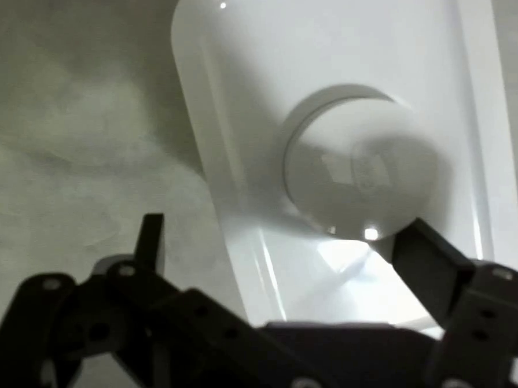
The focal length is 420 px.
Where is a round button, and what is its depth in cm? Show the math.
Location: (360, 154)
Endpoints: (284, 163), (436, 174)
Size in the image = sqrt((436 - 284)**2 + (174 - 163)**2) = 152 px
Physical size ~ 5.3 cm
Depth = focal length * physical size / size in the image = 420 * 5.3 / 152 = 14.6 cm
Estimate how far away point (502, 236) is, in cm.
16.6
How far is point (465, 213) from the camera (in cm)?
16.5
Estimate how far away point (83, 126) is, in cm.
32.1
